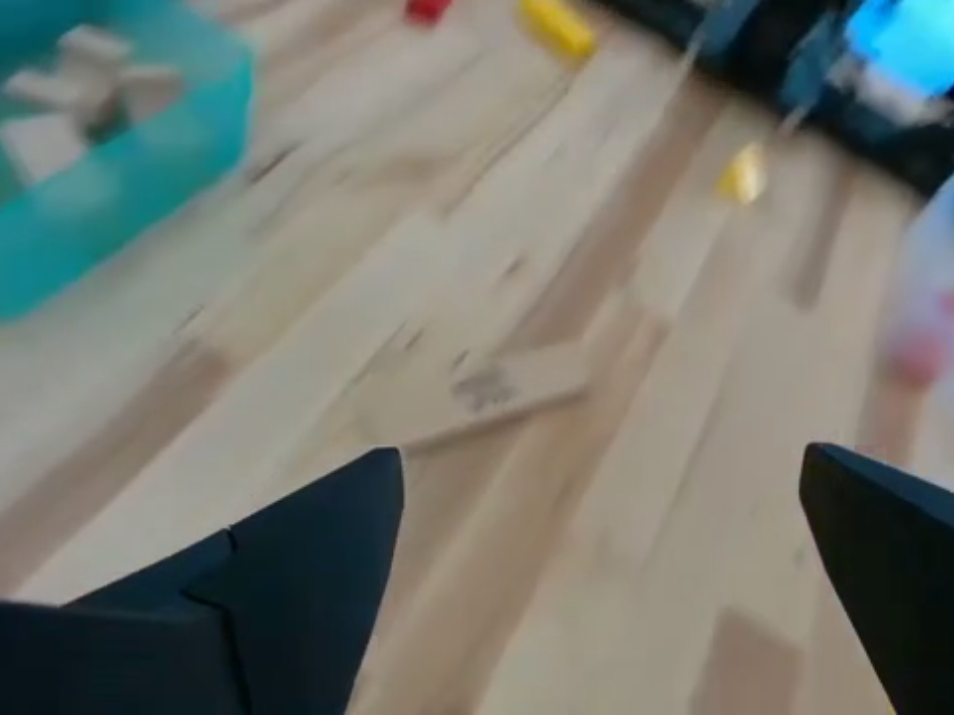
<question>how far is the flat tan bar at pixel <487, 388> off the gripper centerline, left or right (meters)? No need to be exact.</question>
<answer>0.04 m left.</answer>
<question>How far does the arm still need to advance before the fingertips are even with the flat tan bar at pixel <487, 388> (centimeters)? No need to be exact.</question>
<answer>About 21 cm.</answer>
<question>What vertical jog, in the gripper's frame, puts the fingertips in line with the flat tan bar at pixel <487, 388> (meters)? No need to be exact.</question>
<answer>0.07 m down.</answer>
